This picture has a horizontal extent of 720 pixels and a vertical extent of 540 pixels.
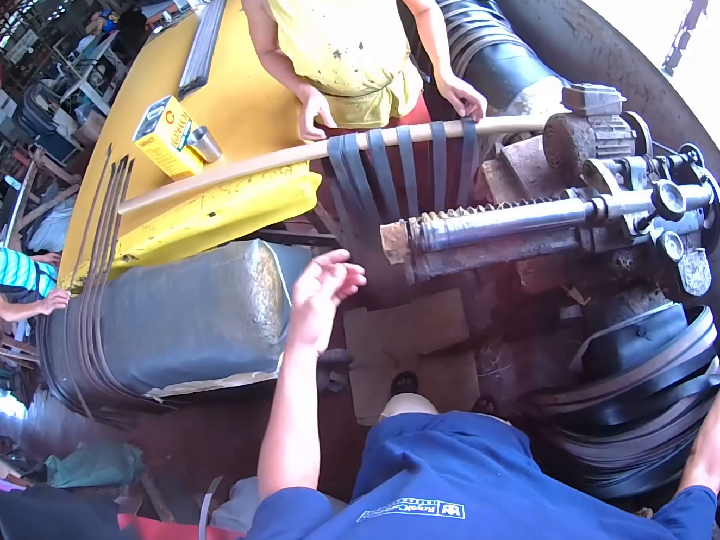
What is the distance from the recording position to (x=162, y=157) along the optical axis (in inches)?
32.55

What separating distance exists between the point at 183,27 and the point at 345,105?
1.809 meters

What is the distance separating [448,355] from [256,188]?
1076 millimetres

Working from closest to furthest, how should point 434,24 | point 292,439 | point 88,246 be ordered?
point 292,439, point 434,24, point 88,246

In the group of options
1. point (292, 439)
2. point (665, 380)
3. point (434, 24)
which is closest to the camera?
point (292, 439)

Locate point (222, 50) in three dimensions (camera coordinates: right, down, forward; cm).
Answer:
(-68.1, -104.8, 126.2)

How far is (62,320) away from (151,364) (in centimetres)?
53.1

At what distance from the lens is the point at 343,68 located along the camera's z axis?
0.750m

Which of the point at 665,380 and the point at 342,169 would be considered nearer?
the point at 665,380

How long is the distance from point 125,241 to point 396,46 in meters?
1.062

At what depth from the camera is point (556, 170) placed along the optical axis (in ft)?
2.081

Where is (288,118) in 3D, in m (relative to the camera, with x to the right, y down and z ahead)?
(-0.229, -0.474, 0.963)

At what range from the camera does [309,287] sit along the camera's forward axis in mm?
419

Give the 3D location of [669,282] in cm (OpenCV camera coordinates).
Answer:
(58.5, 3.0, 43.2)

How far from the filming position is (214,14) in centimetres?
150.5

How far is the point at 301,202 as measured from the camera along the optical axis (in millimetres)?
909

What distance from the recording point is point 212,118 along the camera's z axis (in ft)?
3.698

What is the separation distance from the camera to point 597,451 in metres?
0.480

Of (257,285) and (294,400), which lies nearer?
(294,400)

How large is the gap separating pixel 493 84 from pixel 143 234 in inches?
49.18

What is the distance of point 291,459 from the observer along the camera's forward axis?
0.370 meters

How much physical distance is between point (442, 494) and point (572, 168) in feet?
2.094

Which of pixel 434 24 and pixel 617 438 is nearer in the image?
pixel 617 438
